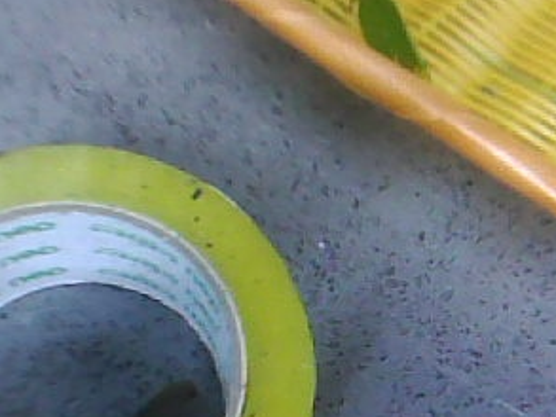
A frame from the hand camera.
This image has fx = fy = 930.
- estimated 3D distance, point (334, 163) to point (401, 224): 3 cm
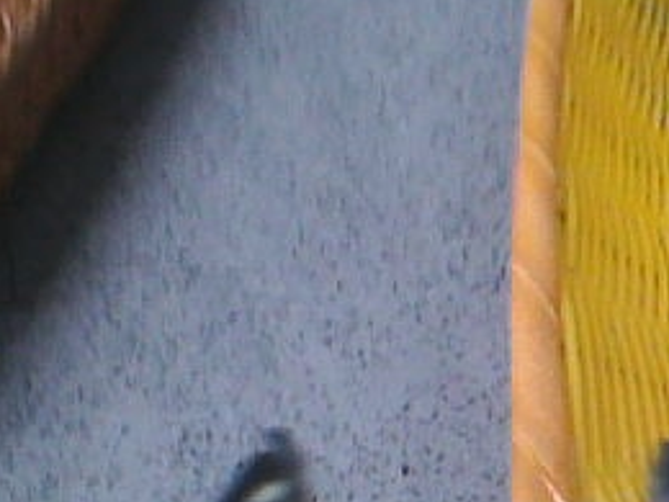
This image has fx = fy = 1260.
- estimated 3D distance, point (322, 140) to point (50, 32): 11 cm
